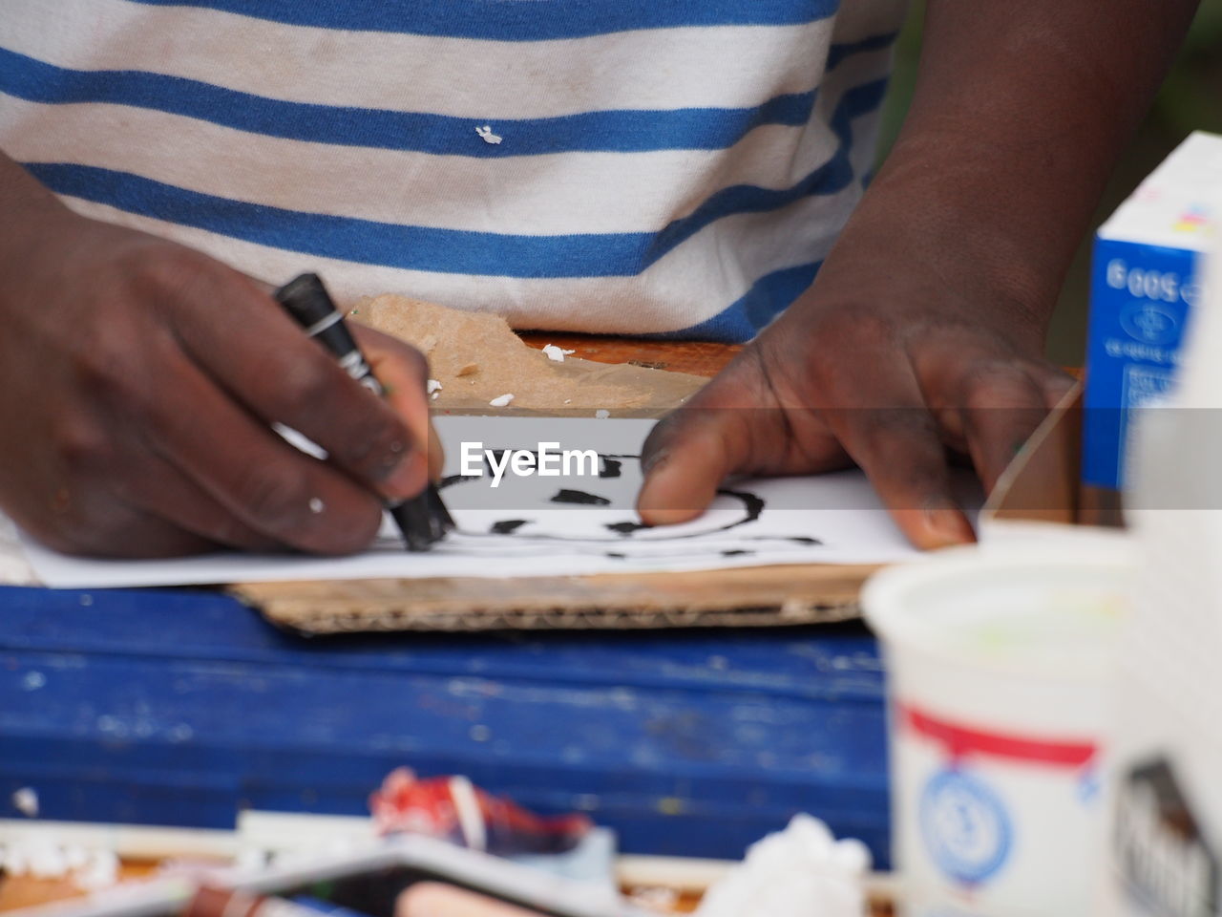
How far away from the viewer does the white paper sheet near (555, 527) sit? Reply in plain English.
The camera's distance to the white paper sheet near (555, 527) comes out to 0.751m.
How far away from the viewer does the black marker near (345, 350) sit? Reply in plain English.
The camera's distance to the black marker near (345, 350) comes out to 0.717m.
How far away from the viewer does the spot at (713, 151) sit? Reply in plain English.
The camera's distance to the spot at (713, 151) comes out to 0.985m.
How far away from the viewer does the spot at (318, 50) sit? Reply in plain English.
The camera's distance to the spot at (318, 50) comes out to 0.954m.
How far away from the viewer does the spot at (608, 115) sit? Reply in plain English.
The camera's distance to the spot at (608, 115) comes out to 0.985m.
How far away from the viewer does the spot at (914, 719) sit? Reply in plain English.
The camera's distance to the spot at (914, 719) comes out to 0.481m.
The black marker near (345, 350) is how far from the white paper sheet near (555, 527)? Reply in plain English.
The segment joining the white paper sheet near (555, 527) and the black marker near (345, 350) has a length of 0.102m.
